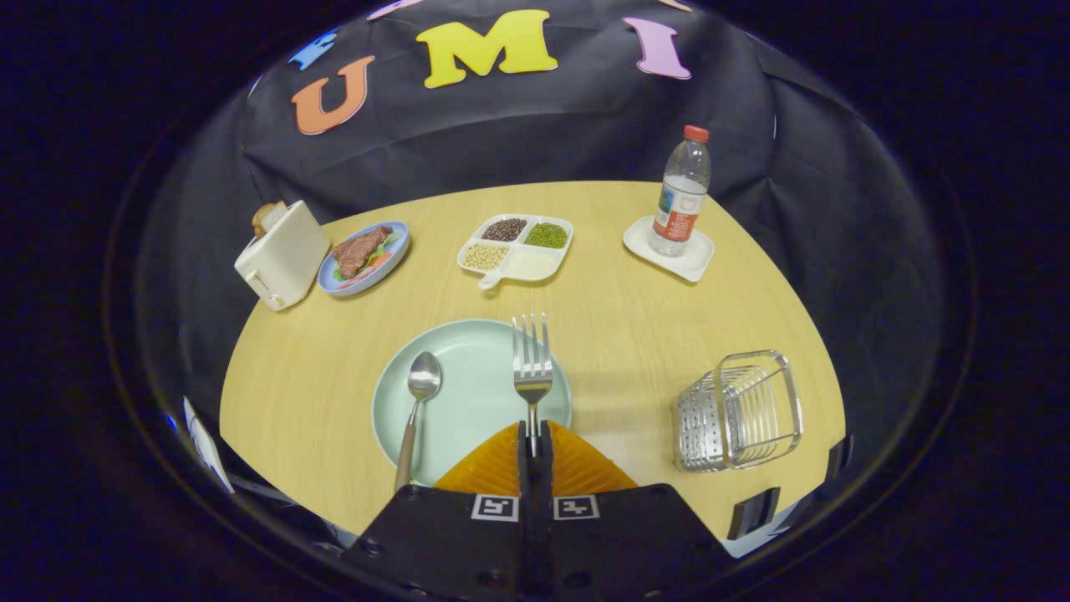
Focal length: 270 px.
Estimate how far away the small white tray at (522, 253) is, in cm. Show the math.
Real size: about 18.6 cm
Edge pixels: (457, 258), (572, 238)
Size in pixels = sqrt((572 - 457)^2 + (258 - 238)^2) = 117 px
Depth = focal length * real size / size in pixels = 270 * 18.6 / 117 = 42.9 cm
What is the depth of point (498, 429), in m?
0.227
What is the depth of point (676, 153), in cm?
25.4
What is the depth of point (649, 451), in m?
0.202
